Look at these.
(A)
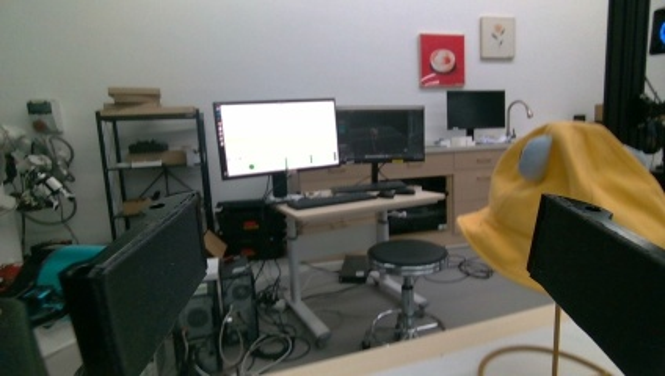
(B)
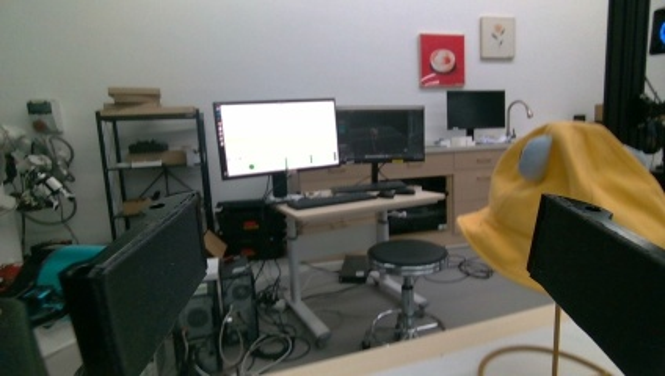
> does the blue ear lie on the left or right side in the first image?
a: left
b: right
b
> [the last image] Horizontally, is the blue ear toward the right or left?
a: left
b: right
b
